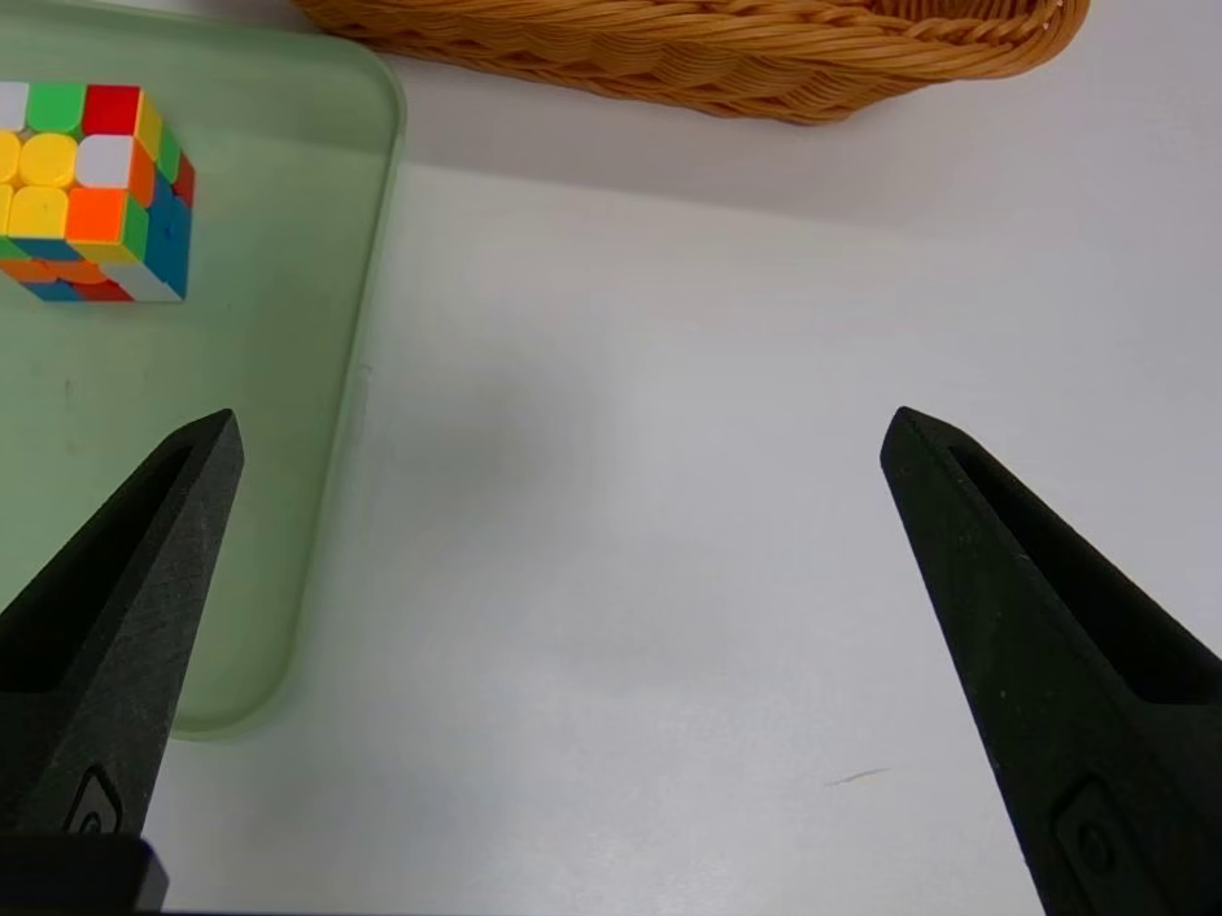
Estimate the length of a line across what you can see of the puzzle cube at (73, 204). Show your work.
True size ≈ 7.5 cm
Endpoints: (70, 300), (78, 83)
Size in pixels = √((78 - 70)² + (300 - 83)²) = 217 px
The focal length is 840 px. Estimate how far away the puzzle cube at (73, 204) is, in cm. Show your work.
Distance = focal length × true size / size in pixels = 840 × 7.5 / 217 = 29.0 cm
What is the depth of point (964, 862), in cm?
28.7
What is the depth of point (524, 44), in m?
0.310
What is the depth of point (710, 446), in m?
0.314
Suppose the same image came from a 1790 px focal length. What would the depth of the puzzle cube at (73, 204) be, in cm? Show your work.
Distance = focal length × true size / size in pixels = 1790 × 7.5 / 217 = 61.9 cm
